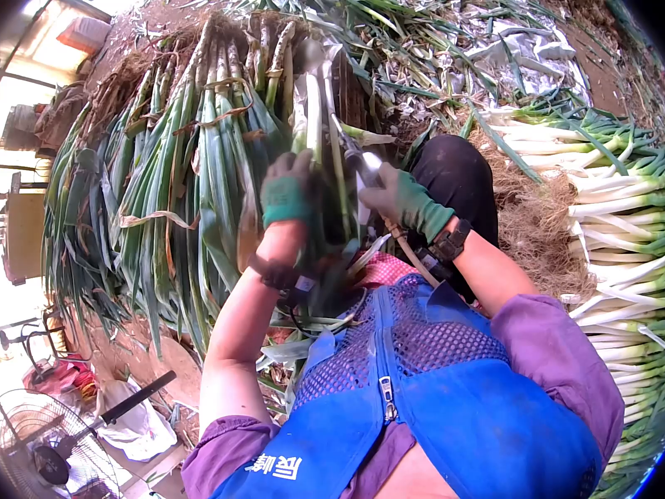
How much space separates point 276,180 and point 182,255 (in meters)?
0.244

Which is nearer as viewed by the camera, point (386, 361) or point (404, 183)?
point (386, 361)

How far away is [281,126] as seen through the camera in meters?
0.536

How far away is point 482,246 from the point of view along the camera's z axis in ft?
1.050

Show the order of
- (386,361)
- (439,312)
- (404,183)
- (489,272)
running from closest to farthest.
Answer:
(386,361)
(439,312)
(489,272)
(404,183)

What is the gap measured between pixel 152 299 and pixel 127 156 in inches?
14.64

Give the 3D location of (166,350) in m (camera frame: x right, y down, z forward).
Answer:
(-0.849, 0.515, 1.032)

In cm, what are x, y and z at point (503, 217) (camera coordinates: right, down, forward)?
(46.8, -9.1, 58.3)

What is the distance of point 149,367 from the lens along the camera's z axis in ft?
3.800

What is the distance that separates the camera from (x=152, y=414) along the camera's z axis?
1149 mm

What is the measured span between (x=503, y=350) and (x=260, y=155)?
528 mm

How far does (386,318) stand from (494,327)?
161 mm

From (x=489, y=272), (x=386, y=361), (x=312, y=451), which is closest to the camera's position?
(x=312, y=451)

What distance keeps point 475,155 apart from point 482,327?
10.58 inches

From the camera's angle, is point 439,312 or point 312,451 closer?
point 312,451

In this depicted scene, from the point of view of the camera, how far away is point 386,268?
43.6cm

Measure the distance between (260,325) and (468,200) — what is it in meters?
0.368

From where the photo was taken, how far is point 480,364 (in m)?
0.193

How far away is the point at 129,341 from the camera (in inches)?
46.01

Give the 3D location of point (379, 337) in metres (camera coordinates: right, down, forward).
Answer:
(0.050, 0.092, 0.255)

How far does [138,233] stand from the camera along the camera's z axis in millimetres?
399

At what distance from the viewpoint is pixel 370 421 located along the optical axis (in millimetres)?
176

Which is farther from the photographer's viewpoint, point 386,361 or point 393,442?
point 386,361
